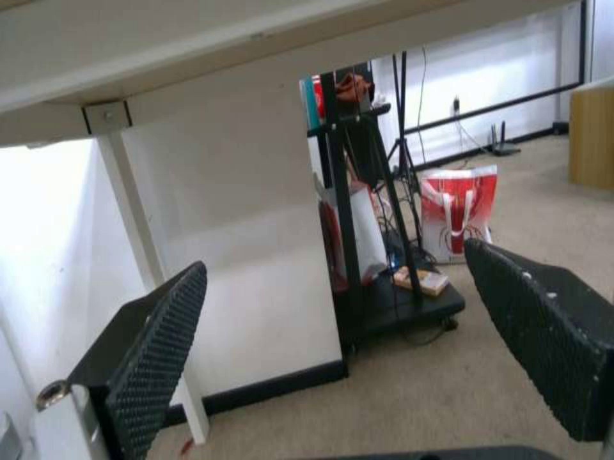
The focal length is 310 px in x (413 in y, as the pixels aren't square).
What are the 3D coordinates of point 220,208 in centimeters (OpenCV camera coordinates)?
(-23.6, -5.6, 82.7)

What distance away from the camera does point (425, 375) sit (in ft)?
2.931

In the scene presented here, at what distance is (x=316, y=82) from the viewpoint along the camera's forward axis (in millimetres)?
946

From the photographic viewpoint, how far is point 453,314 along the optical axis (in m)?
1.002

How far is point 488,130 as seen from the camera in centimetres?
291.9

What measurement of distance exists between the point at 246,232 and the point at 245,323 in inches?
8.19

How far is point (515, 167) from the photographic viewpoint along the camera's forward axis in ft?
7.691

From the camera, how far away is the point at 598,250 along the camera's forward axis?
1.204 meters

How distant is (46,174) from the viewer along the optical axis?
787mm

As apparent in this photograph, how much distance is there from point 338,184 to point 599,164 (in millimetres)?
1638

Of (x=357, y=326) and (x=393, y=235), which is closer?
(x=357, y=326)

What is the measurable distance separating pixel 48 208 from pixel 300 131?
673 millimetres

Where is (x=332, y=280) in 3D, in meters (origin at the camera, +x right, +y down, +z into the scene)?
(0.087, 0.125, 1.194)

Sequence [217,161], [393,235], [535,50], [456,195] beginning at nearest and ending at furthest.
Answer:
[217,161] → [456,195] → [393,235] → [535,50]

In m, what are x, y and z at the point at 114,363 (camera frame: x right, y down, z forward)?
(-0.044, 0.022, 0.070)

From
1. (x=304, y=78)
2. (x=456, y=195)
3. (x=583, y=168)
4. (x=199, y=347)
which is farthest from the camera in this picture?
(x=583, y=168)

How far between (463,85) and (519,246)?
188.3 cm

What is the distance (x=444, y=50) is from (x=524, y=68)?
0.782 meters

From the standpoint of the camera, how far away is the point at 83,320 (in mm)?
876

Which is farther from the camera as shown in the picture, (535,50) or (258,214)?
(535,50)

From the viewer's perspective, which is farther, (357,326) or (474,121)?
(474,121)

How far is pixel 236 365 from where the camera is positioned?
93.7 cm

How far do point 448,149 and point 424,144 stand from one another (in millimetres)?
234
